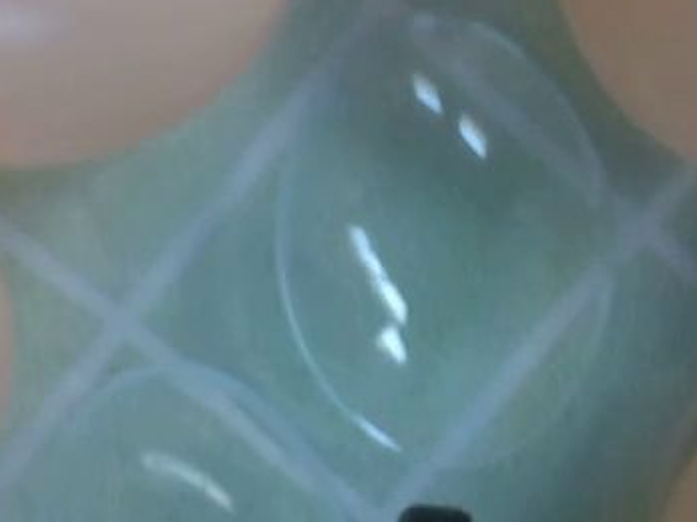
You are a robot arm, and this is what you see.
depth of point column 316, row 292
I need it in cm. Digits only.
14.6
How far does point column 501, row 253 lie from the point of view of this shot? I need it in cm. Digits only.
14.5
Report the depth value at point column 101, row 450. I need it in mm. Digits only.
150
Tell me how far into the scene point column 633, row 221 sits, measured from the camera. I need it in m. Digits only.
0.144
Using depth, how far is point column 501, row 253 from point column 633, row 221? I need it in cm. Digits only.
1.6
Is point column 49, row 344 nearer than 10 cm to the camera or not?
nope
